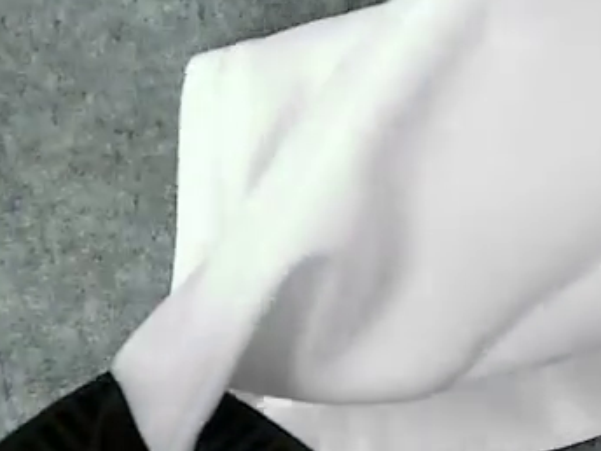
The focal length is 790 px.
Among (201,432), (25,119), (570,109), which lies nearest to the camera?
(201,432)

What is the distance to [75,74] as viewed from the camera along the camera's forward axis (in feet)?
0.603

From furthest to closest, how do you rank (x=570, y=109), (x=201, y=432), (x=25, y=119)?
(x=25, y=119) → (x=570, y=109) → (x=201, y=432)

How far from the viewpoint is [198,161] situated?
172 mm

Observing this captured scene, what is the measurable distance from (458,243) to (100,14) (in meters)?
0.098

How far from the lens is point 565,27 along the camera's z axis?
150 mm

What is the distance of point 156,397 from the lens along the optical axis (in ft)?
0.392

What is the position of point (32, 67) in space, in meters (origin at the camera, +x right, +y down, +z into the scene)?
(-0.063, -0.038, 0.184)

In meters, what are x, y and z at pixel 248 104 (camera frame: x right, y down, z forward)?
(-0.011, -0.025, 0.165)

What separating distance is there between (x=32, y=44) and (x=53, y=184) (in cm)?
3.3

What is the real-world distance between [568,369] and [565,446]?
2.9 cm

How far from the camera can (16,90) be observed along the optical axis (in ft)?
0.605

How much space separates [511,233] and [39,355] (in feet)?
0.376

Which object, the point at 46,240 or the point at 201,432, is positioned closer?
the point at 201,432

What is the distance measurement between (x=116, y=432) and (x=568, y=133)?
93mm

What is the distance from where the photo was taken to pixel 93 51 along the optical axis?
18.3 cm

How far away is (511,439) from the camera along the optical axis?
17.6cm

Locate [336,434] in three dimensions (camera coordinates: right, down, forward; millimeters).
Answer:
(8, 46, 175)

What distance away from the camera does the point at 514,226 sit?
0.484 ft

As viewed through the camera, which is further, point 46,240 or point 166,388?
point 46,240

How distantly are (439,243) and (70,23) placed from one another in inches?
3.94

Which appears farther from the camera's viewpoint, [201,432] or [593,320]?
[593,320]

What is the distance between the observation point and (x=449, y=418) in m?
0.173
